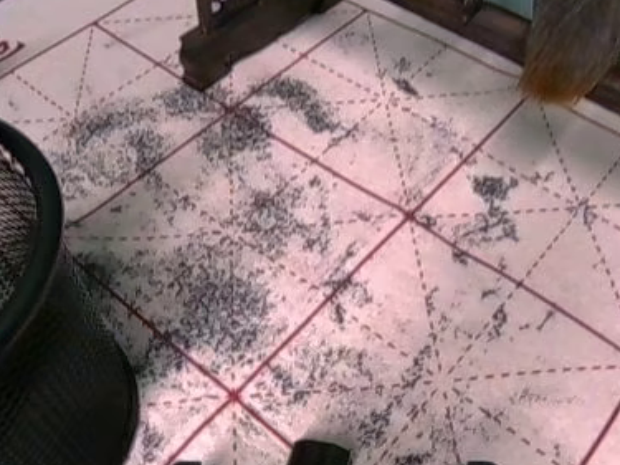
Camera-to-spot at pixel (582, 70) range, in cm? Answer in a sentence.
From where the picture was taken, the spot at pixel (582, 70) is about 20.0 centimeters away.
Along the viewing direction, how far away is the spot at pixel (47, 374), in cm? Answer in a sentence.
In camera coordinates, the spot at pixel (47, 374) has a depth of 14.9 centimeters.
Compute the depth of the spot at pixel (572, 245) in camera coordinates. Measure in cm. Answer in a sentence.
The spot at pixel (572, 245) lies at roughly 25.4 centimeters from the camera.
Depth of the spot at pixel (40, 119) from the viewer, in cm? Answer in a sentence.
As far as I can tell, the spot at pixel (40, 119) is 29.3 centimeters from the camera.
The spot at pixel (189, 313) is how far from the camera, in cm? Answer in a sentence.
The spot at pixel (189, 313) is at a depth of 23.5 centimeters.
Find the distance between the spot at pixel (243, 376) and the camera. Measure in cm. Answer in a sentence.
As far as I can tell, the spot at pixel (243, 376) is 21.9 centimeters from the camera.
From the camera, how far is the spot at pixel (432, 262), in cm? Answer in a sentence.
Relative to the camera, the spot at pixel (432, 262) sits at a depth of 24.8 centimeters.
